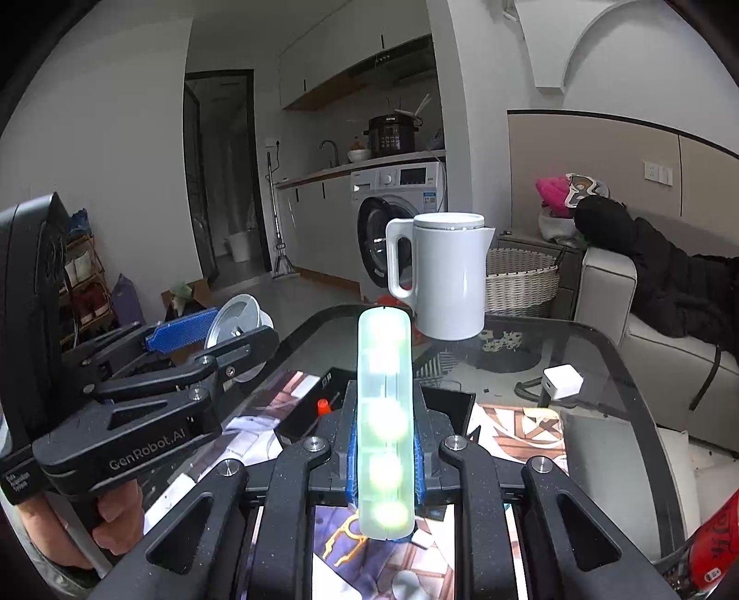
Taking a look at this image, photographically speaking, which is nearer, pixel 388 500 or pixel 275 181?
pixel 388 500

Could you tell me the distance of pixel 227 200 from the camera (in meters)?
2.768

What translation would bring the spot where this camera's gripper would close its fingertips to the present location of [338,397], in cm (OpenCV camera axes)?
(-5.7, 6.3, 22.3)

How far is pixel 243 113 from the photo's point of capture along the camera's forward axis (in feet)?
7.325

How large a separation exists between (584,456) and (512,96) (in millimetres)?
1778

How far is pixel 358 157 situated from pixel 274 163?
1179 mm

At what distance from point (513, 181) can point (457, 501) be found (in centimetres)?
172.4

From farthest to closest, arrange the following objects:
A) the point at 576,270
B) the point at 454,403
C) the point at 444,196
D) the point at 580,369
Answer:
1. the point at 444,196
2. the point at 576,270
3. the point at 580,369
4. the point at 454,403

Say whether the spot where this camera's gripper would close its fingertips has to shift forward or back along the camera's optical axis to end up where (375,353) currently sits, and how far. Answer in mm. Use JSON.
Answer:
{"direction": "back", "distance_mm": 28}

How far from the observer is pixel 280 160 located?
2.216m

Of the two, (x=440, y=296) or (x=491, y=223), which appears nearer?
(x=440, y=296)

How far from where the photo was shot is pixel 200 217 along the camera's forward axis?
7.484 ft

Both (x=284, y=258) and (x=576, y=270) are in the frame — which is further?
(x=284, y=258)

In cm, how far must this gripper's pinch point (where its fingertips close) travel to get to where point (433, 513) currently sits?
17.6

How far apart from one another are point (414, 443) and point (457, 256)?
419 mm

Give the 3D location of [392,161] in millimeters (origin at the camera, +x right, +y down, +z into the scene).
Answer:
(51, -814, 1298)

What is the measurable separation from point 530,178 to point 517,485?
168.6cm

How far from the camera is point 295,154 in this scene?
2289 millimetres

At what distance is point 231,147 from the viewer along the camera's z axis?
234.7cm

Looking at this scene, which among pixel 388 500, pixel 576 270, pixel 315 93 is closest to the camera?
pixel 388 500

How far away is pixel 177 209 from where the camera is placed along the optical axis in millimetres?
1284

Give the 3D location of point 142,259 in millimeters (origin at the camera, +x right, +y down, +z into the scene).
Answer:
(-1432, -361, 1208)

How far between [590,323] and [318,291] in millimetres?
1812

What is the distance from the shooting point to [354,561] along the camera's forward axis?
0.596ft

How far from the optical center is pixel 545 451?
266 millimetres

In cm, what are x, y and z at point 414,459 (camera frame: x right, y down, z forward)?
(1.0, 4.5, 8.4)

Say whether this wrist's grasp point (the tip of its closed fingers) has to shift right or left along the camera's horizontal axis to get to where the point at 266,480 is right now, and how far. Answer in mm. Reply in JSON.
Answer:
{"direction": "left", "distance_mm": 34}
